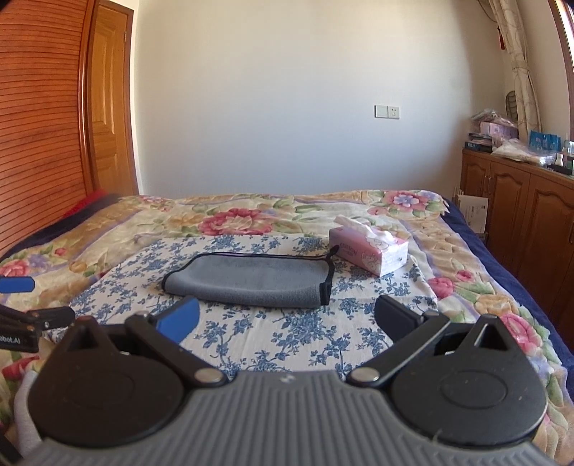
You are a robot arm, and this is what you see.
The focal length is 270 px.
**Check if pixel (342,42) is closer to camera than pixel (442,275).
(A) No
(B) Yes**
A

**From where the camera sits, does pixel (71,216) lie nearer than pixel (332,13)?
(A) No
(B) Yes**
B

**Compute the depth of pixel (216,64) in camera coordinates.
(A) 156 cm
(B) 73 cm**
A

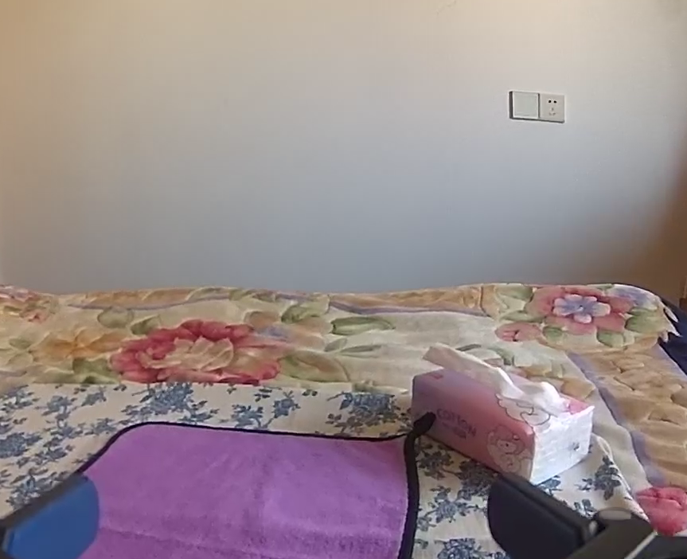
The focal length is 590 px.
**Check if pixel (417,550) is closer to camera than pixel (609,451).
(A) No
(B) Yes**
B

**From where the camera sits, does pixel (324,392) lie nearer than pixel (122,131)?
(A) No
(B) Yes**
B

**Compute the depth of pixel (357,25) in camera coordinates.
(A) 168 cm
(B) 94 cm**
A

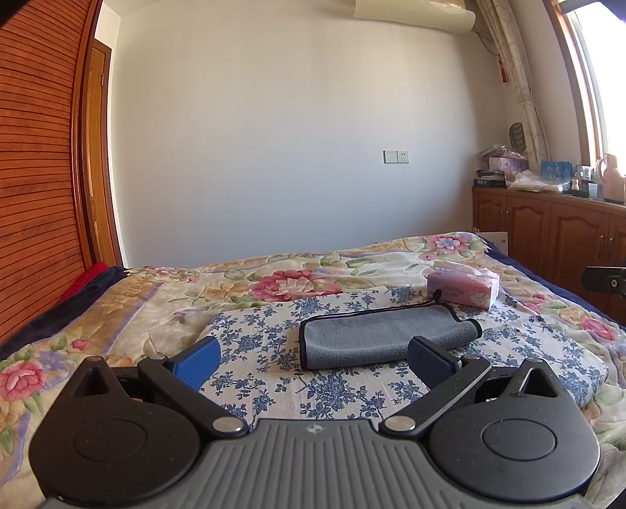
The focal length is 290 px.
**Check if pixel (180,394) is closer to camera than pixel (415,327).
(A) Yes
(B) No**
A

**From where the camera sits, does pixel (154,285) lie nearer than pixel (459,229)?
(A) Yes
(B) No**
A

**Compute the depth of pixel (362,463) in camera coordinates.
(A) 6 cm
(B) 13 cm
(C) 9 cm
(D) 5 cm**
D

